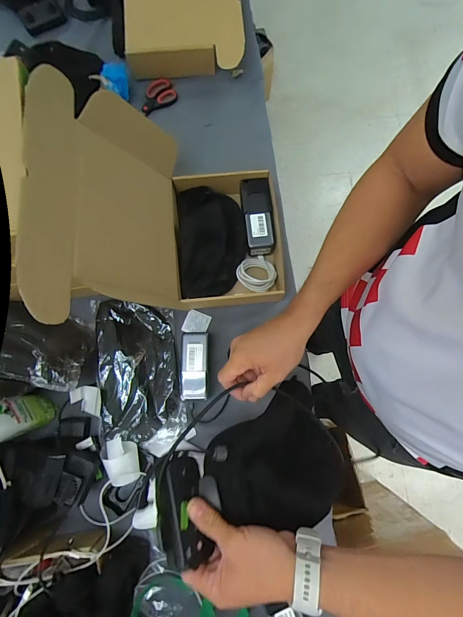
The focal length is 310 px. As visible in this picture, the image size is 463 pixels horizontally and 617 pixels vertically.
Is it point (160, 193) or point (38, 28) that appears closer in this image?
point (160, 193)

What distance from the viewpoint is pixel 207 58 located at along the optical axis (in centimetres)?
70.8

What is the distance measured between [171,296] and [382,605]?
470 millimetres

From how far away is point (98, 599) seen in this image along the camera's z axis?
18.78 inches

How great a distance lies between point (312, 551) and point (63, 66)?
3.469 ft

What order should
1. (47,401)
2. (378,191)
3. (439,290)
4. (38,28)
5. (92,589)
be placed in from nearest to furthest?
(439,290) → (378,191) → (92,589) → (47,401) → (38,28)

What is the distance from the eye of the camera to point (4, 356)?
0.52 metres

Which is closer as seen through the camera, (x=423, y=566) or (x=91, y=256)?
(x=423, y=566)

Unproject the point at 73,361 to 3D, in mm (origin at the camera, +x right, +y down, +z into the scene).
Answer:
(-288, 97, 563)

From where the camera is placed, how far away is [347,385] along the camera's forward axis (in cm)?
54.8

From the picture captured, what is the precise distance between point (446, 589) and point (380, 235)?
0.35 m

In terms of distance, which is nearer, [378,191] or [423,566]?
[423,566]

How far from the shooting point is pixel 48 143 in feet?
1.42

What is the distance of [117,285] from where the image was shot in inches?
18.56

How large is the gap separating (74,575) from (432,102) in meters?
0.77

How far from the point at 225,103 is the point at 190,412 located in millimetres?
725

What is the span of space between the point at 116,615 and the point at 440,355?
1.989 feet

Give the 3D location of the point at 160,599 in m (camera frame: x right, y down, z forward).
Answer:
(-0.123, 0.503, 0.533)

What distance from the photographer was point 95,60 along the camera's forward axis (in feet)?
2.46

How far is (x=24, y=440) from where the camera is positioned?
582 mm

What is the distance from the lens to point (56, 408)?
23.85 inches

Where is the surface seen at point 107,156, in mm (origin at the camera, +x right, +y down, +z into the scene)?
(-208, -254, 517)

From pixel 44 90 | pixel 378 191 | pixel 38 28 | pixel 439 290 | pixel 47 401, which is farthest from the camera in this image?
pixel 38 28
